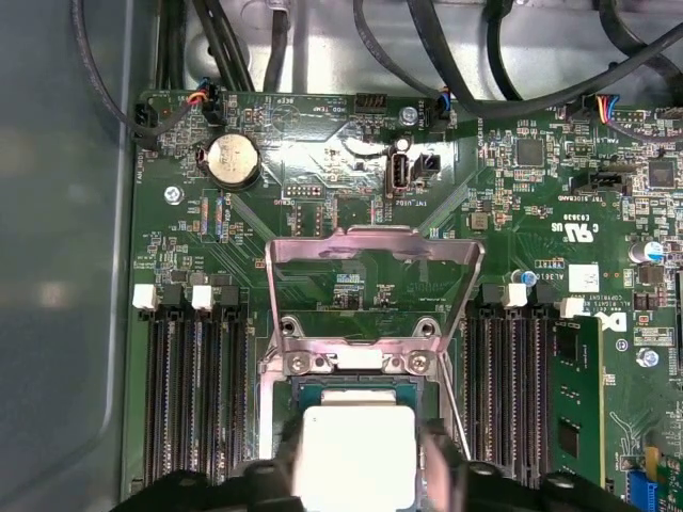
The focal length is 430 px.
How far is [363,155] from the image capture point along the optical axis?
0.571 feet

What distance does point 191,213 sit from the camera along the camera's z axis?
0.554ft

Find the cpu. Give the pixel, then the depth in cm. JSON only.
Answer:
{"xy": [352, 460], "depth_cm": 15.8}

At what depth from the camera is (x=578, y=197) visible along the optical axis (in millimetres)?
177

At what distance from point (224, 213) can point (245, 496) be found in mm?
107

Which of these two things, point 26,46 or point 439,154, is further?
point 439,154

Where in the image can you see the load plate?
[374, 249]

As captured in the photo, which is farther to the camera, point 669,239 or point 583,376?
point 669,239

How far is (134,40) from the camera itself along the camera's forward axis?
0.17 meters

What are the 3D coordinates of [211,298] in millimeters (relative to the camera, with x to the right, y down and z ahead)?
(-46, 14, 152)

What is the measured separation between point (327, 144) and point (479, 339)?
0.10 m

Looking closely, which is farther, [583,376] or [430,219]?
[430,219]

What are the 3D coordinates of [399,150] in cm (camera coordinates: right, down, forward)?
(2.3, -4.2, 16.3)

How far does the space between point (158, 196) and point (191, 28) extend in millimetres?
83

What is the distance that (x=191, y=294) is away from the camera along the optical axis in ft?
0.52

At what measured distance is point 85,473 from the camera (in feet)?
0.46

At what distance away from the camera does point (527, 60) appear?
19.3 centimetres

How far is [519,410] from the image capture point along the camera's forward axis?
16.6cm

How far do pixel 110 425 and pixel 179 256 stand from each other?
6.7 cm

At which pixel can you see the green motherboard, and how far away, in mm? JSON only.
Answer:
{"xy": [321, 160], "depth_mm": 173}
